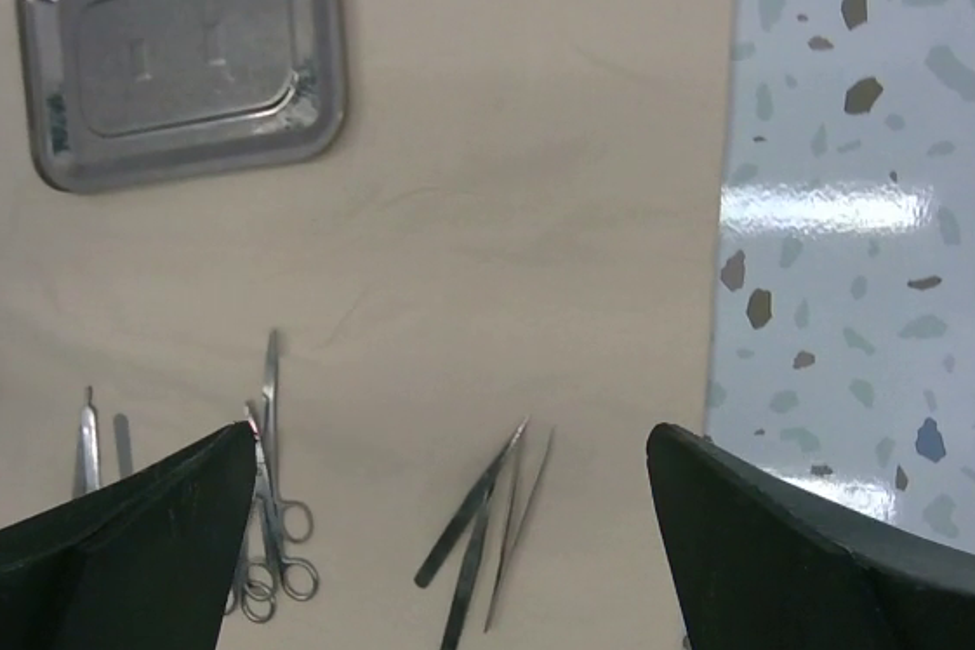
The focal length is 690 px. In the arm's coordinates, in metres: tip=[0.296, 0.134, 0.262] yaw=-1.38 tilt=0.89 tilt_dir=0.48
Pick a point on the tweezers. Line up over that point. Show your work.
Tweezers: at (475, 504)
Going straight down, the gripper lands at: (597, 373)
Error right in the image ≈ -0.070 m
Error up in the image ≈ -0.079 m
Image right, in the arm's axes = (cos(yaw), sin(yaw)) = (cos(-1.38), sin(-1.38)) = (0.190, -0.982)
Image up, in the arm's axes = (-sin(yaw), cos(yaw)) = (0.982, 0.190)
Move = error right × image right + error up × image up = -0.070 × (0.190, -0.982) + (-0.079) × (0.982, 0.190) = (-0.091, 0.054) m
Goal = tip + move = (0.296, 0.134) + (-0.091, 0.054) = (0.205, 0.188) m
Distance to move = √((-0.091)² + 0.054²) = 0.106 m
Lined up before moving (within 0.02 m)? 0.106 ≥ 0.02, so no
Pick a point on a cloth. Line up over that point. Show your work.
Cloth: at (490, 258)
Going straight down, the gripper lands at: (597, 373)
Error right in the image ≈ -0.060 m
Error up in the image ≈ 0.065 m
Image right, in the arm's axes = (cos(yaw), sin(yaw)) = (cos(-1.38), sin(-1.38)) = (0.190, -0.982)
Image up, in the arm's axes = (-sin(yaw), cos(yaw)) = (0.982, 0.190)
Move = error right × image right + error up × image up = -0.060 × (0.190, -0.982) + 0.065 × (0.982, 0.190) = (0.052, 0.071) m
Goal = tip + move = (0.296, 0.134) + (0.052, 0.071) = (0.348, 0.205) m
Distance to move = √(0.052² + 0.071²) = 0.088 m
Lined up before moving (within 0.02 m)? 0.088 ≥ 0.02, so no
